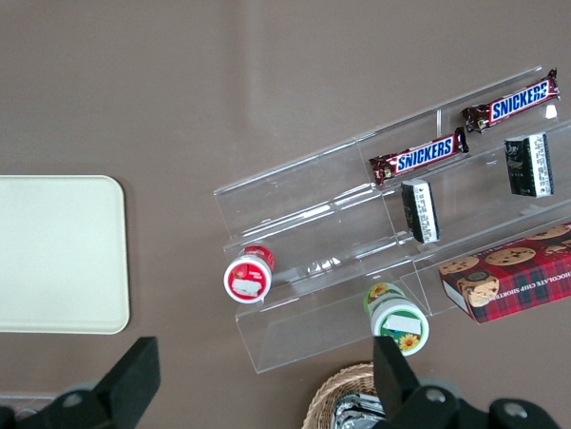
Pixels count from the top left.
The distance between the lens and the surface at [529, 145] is 40.8 cm.
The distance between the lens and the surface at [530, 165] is 41.5 cm.
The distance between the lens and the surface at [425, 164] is 47.3 cm.
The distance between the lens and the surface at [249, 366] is 62.1 cm.
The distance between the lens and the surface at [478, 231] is 55.5 cm.
